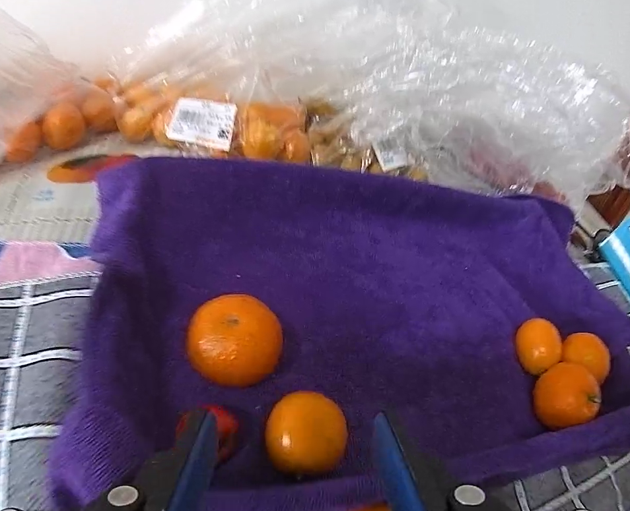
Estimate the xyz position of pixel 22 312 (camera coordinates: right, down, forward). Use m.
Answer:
(-0.153, 0.024, 0.172)

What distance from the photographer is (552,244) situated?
0.30 m

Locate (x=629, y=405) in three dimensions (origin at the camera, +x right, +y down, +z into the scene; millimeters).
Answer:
(221, 93, 205)

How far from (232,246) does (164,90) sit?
0.17 meters

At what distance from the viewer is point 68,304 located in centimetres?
17.8

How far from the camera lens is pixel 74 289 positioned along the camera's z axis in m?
0.19

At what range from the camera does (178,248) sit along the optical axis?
0.718 ft

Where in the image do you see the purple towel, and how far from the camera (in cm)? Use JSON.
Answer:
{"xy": [356, 266], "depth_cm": 25.6}

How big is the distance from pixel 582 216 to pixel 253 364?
506 mm

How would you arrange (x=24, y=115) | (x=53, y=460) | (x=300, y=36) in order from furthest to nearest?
(x=300, y=36) > (x=24, y=115) > (x=53, y=460)

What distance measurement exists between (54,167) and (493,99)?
1.168 feet

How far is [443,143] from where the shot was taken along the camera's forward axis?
32.5 centimetres

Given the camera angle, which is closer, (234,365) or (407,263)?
(234,365)

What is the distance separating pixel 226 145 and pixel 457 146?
19.2cm

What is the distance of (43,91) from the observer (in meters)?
0.26

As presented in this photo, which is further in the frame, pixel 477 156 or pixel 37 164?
pixel 477 156

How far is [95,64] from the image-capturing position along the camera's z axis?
32.8 centimetres

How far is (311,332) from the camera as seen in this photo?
0.688ft
